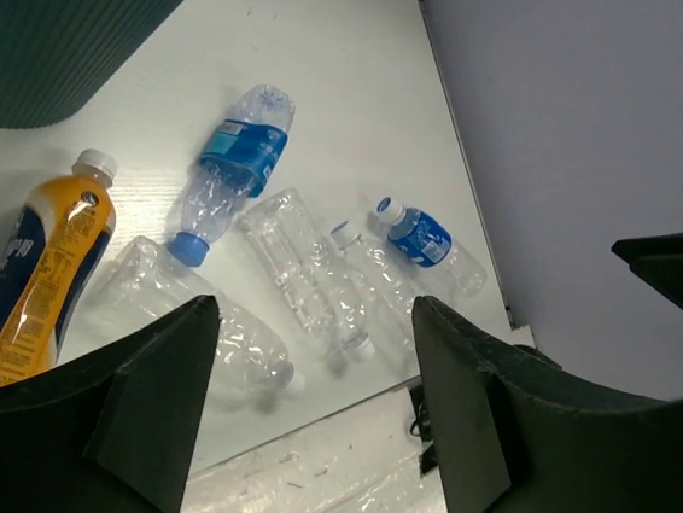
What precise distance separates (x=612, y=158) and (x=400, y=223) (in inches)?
16.22

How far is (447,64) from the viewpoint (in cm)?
98.2

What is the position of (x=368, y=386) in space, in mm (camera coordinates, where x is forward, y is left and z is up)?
(578, -33, -159)

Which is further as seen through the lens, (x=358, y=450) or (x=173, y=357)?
(x=358, y=450)

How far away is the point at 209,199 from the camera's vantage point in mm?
455

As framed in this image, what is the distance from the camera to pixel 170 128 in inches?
18.43

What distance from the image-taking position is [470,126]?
37.66 inches

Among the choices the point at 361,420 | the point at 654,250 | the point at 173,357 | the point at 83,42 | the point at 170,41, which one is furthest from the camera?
the point at 361,420

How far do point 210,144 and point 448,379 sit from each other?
1.417 feet

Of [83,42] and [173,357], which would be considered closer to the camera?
[173,357]

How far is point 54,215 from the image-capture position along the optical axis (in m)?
0.320

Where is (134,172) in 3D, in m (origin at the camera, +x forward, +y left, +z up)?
(0.430, 0.191, 0.078)

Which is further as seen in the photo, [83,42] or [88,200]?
[88,200]

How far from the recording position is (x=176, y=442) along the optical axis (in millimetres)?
111

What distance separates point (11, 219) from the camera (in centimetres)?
35.1

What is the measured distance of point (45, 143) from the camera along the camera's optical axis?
38.1cm

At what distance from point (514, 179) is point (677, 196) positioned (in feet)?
0.858

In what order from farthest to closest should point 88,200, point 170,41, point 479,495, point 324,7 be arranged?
point 324,7
point 170,41
point 88,200
point 479,495

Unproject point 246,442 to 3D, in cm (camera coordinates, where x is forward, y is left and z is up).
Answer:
(44.7, 9.0, -17.6)

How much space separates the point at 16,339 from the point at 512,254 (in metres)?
0.824

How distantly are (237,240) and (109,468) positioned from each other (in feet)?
1.388

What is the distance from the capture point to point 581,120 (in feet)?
2.671

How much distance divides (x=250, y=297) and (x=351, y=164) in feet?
0.863
